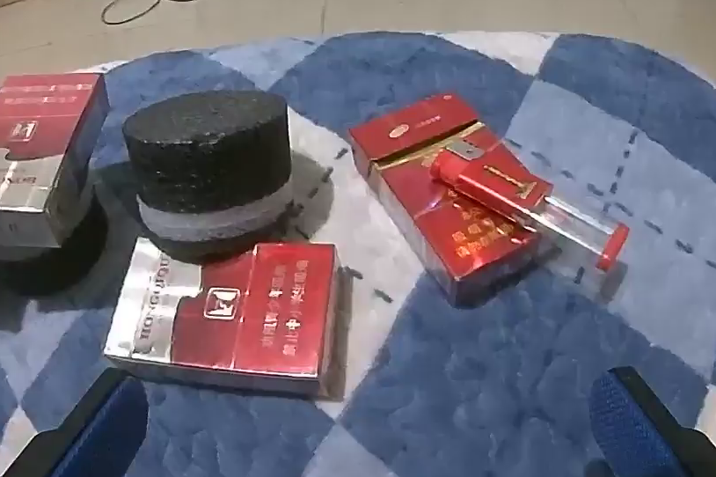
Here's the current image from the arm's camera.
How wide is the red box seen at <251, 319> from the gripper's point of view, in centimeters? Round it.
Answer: 5 cm
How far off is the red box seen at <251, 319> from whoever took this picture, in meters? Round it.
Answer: 0.20 m
